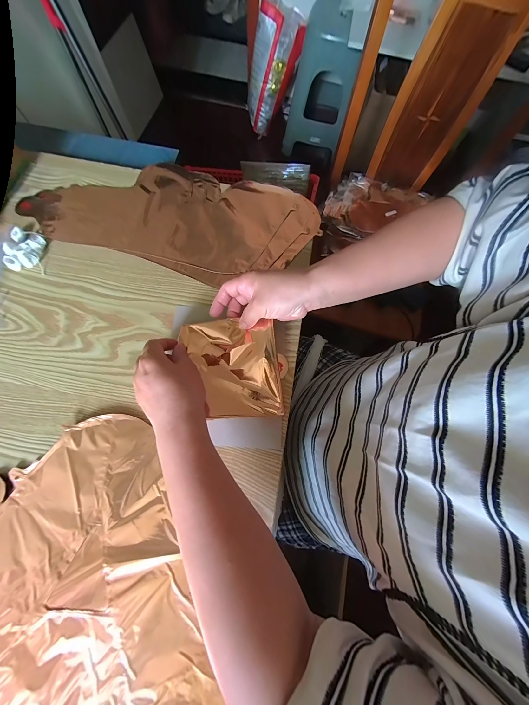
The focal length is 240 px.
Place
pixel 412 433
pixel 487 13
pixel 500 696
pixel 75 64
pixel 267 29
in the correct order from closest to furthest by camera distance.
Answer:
pixel 500 696 < pixel 412 433 < pixel 487 13 < pixel 75 64 < pixel 267 29

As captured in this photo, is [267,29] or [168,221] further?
[267,29]

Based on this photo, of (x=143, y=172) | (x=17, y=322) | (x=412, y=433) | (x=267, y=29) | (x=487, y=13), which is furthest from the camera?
(x=267, y=29)

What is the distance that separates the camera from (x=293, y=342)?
345mm

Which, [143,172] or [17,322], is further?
[143,172]

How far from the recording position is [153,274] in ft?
1.219

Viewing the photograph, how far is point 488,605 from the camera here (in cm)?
12.9

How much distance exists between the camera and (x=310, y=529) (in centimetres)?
41.6

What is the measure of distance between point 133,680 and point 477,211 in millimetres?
579

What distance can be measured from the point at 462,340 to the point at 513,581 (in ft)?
0.558

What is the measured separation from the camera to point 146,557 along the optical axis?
0.272 meters

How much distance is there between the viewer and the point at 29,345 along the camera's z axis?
13.16 inches

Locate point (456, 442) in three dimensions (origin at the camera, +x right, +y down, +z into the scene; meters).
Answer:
(0.142, 0.066, 0.175)

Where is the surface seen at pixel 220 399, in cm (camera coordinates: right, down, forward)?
(-5.5, 5.9, 29.7)

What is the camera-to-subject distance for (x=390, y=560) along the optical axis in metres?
0.192

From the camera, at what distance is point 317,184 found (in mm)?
720

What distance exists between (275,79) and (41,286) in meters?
1.882

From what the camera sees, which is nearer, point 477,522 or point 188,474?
point 477,522

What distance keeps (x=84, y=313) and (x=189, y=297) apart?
156 millimetres

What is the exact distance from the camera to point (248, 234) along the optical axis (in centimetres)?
39.5

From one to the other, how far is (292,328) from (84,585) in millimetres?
386

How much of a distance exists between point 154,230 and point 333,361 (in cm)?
42.7

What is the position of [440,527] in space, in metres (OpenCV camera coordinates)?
(0.120, 0.119, 0.161)
